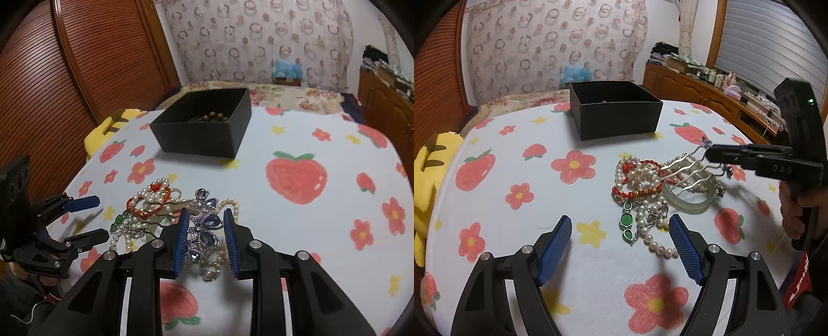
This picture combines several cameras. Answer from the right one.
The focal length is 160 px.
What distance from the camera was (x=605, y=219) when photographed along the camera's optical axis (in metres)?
0.145

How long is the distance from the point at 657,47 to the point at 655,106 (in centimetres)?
220.8

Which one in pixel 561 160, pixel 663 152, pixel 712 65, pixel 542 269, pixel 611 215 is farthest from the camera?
pixel 712 65

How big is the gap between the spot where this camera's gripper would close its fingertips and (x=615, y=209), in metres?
0.024

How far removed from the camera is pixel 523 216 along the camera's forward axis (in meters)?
0.133

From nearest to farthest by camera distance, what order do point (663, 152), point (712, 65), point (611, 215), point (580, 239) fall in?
1. point (580, 239)
2. point (611, 215)
3. point (663, 152)
4. point (712, 65)

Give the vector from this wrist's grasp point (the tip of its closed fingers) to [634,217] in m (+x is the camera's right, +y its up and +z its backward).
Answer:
(0.013, -0.005, -0.020)

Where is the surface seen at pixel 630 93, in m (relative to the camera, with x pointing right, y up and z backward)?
(0.019, 0.173, -0.303)

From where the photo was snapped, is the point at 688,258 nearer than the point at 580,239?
Yes

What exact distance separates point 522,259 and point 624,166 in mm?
148

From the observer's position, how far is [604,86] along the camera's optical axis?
28.5cm

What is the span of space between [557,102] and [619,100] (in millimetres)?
894

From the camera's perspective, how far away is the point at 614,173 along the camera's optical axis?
18.7 centimetres

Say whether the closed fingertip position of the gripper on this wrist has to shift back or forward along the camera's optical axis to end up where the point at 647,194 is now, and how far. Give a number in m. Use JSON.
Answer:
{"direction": "forward", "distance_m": 0.029}

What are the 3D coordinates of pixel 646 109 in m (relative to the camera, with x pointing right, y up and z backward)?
(0.038, 0.100, -0.222)

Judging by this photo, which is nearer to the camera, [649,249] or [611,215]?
[649,249]

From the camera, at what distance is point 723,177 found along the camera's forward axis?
0.209m

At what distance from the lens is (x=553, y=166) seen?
0.184 metres

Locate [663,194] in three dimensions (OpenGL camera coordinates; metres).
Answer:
(0.048, -0.022, -0.171)

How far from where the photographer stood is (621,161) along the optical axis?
0.193 metres

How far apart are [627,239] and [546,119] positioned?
0.830 ft

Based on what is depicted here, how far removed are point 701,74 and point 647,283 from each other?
2.030 m

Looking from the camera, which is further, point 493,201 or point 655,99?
point 655,99

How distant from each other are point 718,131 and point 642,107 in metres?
0.235

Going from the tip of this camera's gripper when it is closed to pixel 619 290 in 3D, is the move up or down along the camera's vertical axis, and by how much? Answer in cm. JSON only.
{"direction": "down", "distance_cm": 5.6}

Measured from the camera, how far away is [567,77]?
5.282ft

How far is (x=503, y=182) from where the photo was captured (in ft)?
0.509
